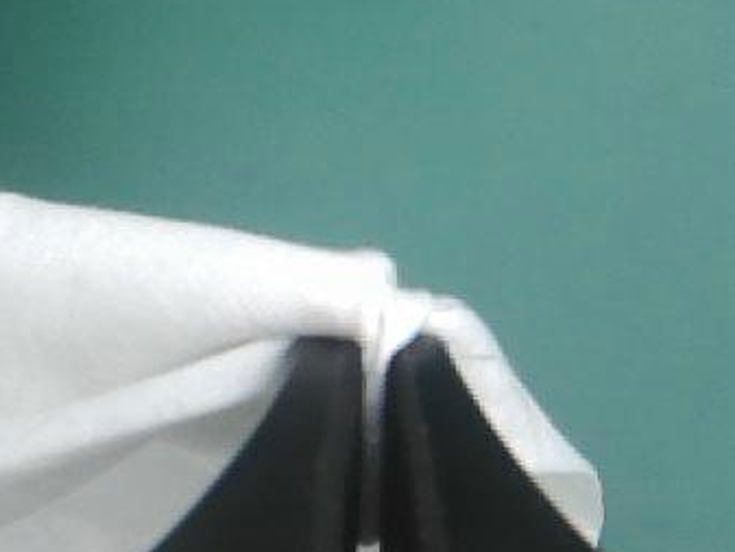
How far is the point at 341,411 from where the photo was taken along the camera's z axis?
0.101 m

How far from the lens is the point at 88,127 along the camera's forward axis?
36.3 centimetres

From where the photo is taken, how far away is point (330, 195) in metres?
0.360

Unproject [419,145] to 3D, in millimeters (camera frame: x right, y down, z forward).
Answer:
(18, -45, 367)

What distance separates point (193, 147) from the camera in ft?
1.191

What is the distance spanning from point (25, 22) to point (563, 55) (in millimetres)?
192

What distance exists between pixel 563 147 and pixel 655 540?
0.126 metres

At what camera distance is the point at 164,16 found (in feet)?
1.237

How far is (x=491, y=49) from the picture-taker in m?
0.377

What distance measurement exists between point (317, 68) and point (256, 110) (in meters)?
0.027

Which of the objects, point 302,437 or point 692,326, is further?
point 692,326

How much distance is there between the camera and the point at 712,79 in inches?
14.80

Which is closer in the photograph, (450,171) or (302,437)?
(302,437)

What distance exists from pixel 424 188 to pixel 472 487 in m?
0.277

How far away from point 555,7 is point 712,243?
10.0cm

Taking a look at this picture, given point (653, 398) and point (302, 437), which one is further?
point (653, 398)

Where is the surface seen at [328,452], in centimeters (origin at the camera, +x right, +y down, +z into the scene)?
(-0.3, 1.5, 9.4)

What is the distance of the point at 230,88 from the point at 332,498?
297 mm

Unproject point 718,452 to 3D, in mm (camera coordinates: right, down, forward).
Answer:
(107, 53, 343)

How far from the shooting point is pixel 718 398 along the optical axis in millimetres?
348

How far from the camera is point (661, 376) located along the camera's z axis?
349mm
